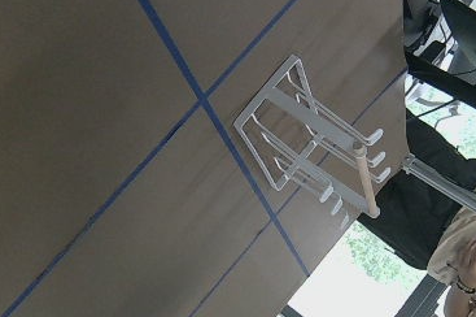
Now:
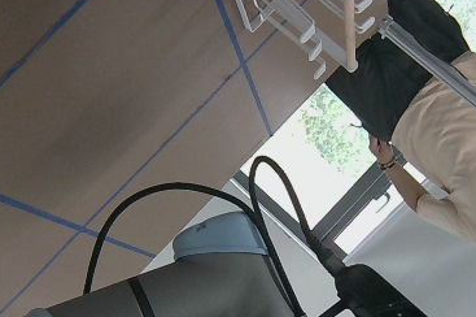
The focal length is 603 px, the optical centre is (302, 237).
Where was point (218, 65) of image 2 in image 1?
[249, 223]
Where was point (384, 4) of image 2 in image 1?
[403, 145]
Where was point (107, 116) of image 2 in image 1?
[147, 283]
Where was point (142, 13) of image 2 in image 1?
[174, 192]
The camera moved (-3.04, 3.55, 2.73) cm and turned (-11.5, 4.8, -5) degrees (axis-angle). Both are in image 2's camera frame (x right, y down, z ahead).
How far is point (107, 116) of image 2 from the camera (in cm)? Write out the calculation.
In image 1: (147, 283)
Lens distortion: small
Corrected for the turn = (147, 283) rotated by (11.5, -4.8, 5) degrees = (92, 145)
Disparity in y = 145 - 116 = 29 px
Pixels from centre = 145 - 237 = -92 px
Depth = (focal length * move down - pixels from centre * move ahead) / disparity = (603 * 3.55 - (-92) * 2.73) / 29 = (2140.65 - (-251.16)) / 29 = 2391.81 / 29 = 82.5 cm
